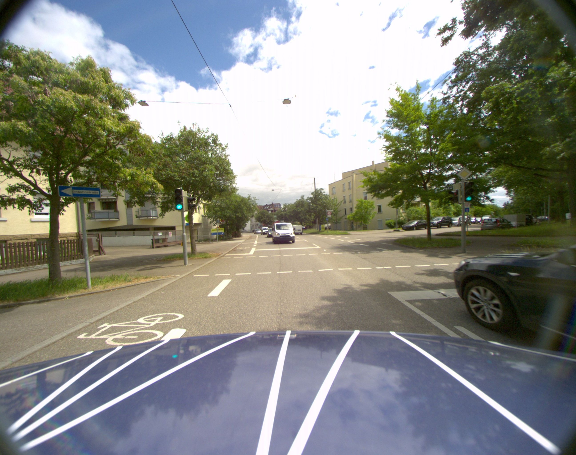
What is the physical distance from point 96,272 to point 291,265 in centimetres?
856

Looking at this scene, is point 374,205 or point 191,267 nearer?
point 191,267

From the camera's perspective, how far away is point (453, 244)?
41.7ft

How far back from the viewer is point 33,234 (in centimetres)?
1125

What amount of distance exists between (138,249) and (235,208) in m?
14.7

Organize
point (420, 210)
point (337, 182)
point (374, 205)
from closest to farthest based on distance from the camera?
point (420, 210) → point (374, 205) → point (337, 182)

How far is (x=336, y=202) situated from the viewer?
43931 millimetres

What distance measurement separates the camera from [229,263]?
9.84m

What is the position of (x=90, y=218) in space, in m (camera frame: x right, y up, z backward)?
(-23.41, 1.32, -23.82)

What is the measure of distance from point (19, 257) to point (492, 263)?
866 inches

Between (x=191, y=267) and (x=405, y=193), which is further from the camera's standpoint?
(x=405, y=193)

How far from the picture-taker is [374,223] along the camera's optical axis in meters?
42.1

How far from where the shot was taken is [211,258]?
11.3 m

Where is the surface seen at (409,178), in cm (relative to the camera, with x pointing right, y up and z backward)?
(924, 394, -1553)

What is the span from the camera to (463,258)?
905cm

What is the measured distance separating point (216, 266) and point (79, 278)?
5029 millimetres

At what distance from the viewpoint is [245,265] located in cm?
912

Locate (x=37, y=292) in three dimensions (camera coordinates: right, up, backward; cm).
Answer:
(-651, -162, -524)

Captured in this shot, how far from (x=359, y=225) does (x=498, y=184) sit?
21.8 m

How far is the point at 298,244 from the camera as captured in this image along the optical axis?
62.0 feet

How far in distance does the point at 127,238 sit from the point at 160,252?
834cm

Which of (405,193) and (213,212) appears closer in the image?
(405,193)

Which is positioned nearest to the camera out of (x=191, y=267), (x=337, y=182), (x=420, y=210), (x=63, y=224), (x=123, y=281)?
(x=123, y=281)
